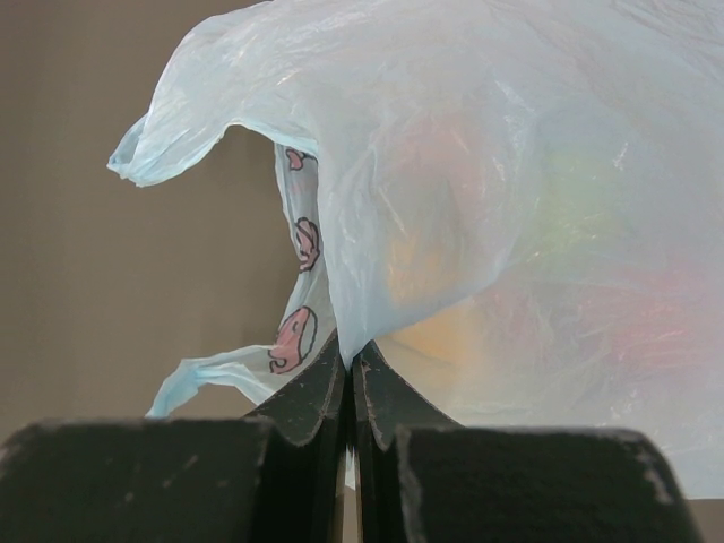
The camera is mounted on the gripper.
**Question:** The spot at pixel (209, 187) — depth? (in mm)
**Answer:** 412 millimetres

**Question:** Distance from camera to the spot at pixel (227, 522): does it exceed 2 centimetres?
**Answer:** yes

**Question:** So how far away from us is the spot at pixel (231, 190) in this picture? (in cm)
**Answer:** 40.7 centimetres

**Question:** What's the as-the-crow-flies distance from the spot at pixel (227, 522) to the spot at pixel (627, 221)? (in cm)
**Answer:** 34.1 centimetres

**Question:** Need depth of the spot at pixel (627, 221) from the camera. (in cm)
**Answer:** 30.9 centimetres

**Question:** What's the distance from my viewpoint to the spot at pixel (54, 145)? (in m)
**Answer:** 0.454 metres

